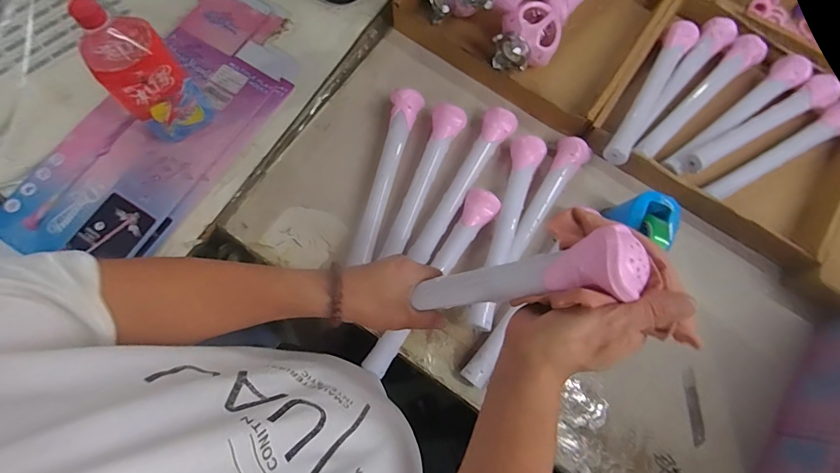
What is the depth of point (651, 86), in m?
0.632
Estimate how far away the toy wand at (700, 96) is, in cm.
68.3
